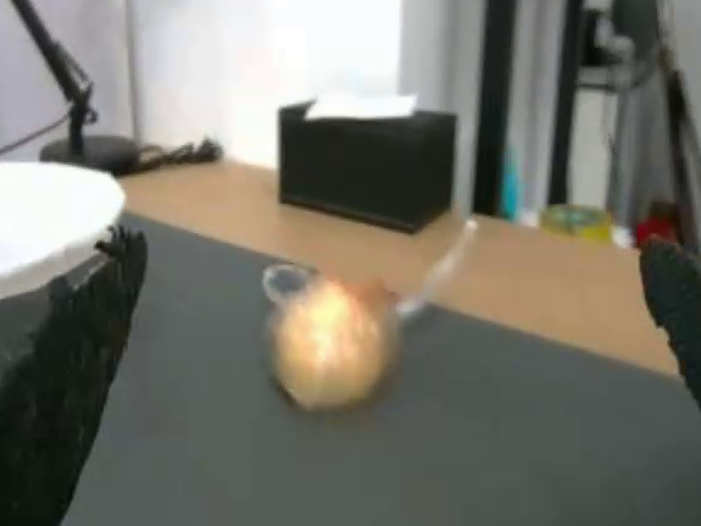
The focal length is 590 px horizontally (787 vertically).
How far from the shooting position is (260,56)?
92.1 centimetres

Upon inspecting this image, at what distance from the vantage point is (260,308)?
0.529 meters

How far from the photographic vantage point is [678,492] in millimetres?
350

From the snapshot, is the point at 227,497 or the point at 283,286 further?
the point at 283,286

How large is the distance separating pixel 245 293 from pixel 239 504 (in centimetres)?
23.2

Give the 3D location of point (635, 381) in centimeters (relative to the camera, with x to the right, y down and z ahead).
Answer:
(21.3, 6.7, 44.4)

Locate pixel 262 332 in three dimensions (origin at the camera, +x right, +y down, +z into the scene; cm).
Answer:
(-7.3, 4.4, 49.6)

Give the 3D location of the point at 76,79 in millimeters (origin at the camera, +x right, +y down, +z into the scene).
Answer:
(-411, -205, 883)

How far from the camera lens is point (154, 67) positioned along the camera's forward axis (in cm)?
104.2

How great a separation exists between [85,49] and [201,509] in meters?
0.914

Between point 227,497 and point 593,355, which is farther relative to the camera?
point 593,355

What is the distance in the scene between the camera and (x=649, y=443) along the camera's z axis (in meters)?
0.386

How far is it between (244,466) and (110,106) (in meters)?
0.849

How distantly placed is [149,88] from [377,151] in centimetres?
54.9

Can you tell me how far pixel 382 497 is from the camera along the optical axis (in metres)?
0.342

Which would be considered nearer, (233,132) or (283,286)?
(283,286)

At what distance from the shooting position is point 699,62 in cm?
263.8

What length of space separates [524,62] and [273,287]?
0.817 metres

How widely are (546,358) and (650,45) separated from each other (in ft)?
7.181

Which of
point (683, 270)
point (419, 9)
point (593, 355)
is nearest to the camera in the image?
point (683, 270)

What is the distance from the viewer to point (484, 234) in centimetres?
70.8

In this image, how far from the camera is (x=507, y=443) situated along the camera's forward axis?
38.3cm

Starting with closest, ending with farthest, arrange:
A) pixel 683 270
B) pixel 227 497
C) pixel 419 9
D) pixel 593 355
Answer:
pixel 683 270
pixel 227 497
pixel 593 355
pixel 419 9
